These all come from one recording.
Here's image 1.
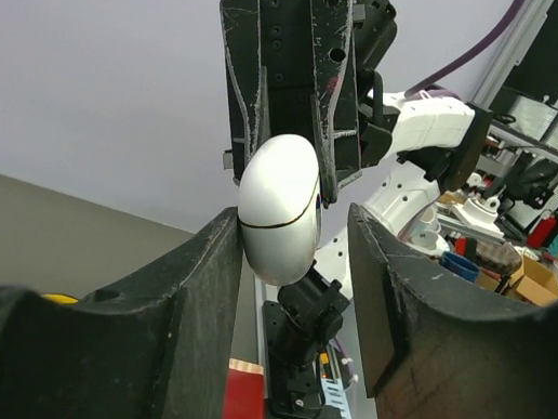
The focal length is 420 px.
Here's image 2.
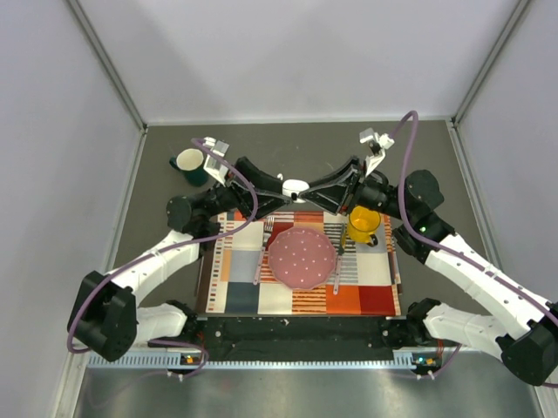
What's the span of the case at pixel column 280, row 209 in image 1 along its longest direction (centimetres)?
5.1 cm
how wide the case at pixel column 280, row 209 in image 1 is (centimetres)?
2.6 cm
